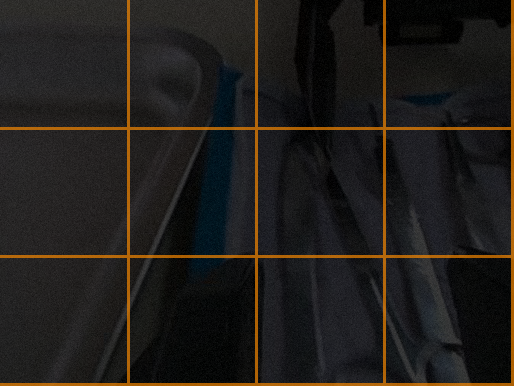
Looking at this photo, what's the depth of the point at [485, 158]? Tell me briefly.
About 8.7 inches.
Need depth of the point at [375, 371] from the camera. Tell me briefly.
Close to 6.4 inches.
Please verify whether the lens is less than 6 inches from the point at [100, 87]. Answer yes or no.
no
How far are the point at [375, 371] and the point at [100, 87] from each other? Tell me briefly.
Approximately 7.6 inches.
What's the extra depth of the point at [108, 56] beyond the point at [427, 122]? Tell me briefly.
About 1.5 inches further away.
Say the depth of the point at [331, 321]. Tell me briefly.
It's roughly 6.9 inches from the lens.
